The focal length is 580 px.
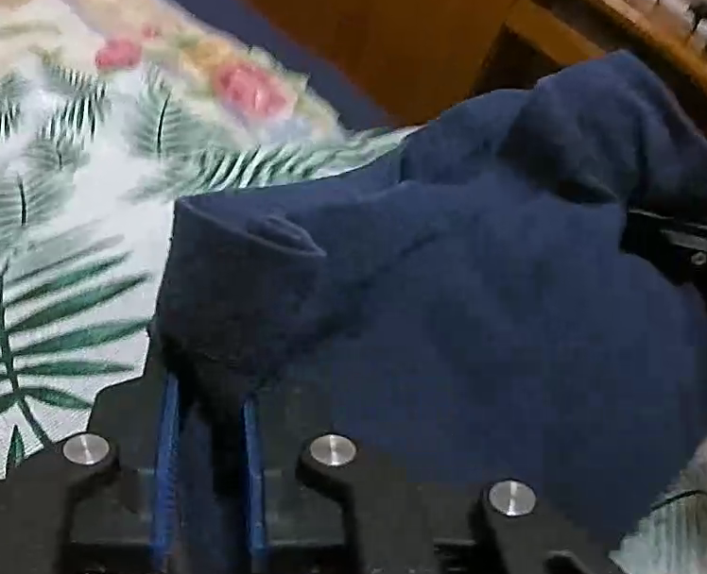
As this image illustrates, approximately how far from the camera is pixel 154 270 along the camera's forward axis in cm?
21.4

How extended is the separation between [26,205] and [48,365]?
171mm

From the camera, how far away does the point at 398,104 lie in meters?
1.373

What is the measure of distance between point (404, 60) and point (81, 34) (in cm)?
81.3

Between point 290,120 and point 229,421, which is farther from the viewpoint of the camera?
point 290,120

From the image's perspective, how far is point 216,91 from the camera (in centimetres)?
71.3

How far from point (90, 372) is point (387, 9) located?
4.249 ft

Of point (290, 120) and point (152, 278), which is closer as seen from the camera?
point (152, 278)

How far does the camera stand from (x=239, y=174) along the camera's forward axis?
28.1cm

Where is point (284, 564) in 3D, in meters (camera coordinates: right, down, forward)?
(-0.007, 0.037, 0.071)

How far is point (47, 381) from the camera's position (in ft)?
0.557

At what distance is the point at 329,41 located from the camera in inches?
55.34

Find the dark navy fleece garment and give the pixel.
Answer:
(462,308)

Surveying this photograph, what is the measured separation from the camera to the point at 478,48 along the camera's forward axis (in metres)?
1.194

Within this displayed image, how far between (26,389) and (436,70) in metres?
1.265

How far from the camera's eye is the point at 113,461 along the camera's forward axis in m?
0.074

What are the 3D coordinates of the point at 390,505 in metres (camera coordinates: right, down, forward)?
(0.006, 0.028, 0.073)

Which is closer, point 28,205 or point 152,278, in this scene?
point 152,278
